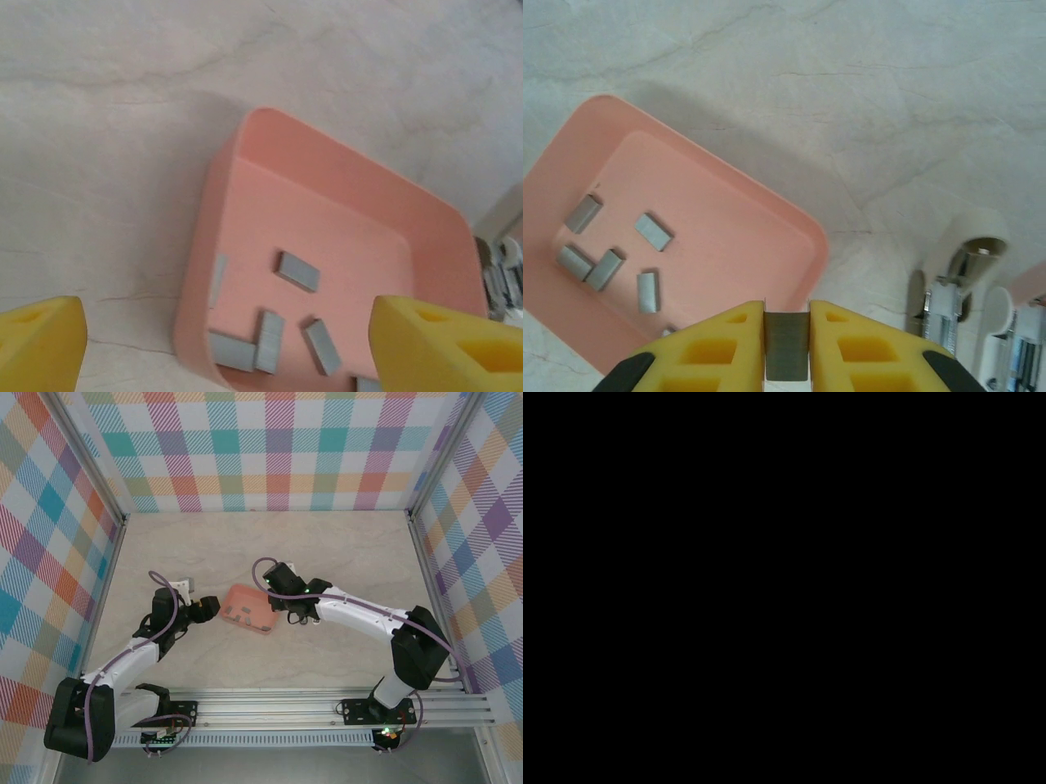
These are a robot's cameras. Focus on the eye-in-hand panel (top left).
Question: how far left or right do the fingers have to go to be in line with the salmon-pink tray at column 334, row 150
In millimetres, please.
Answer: To line the gripper up with the salmon-pink tray at column 334, row 150, it needs to move 61 millimetres right.

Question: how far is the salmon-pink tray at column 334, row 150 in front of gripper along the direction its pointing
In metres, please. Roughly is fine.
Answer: The gripper's remaining advance to be level with the salmon-pink tray at column 334, row 150 is 0.14 metres.

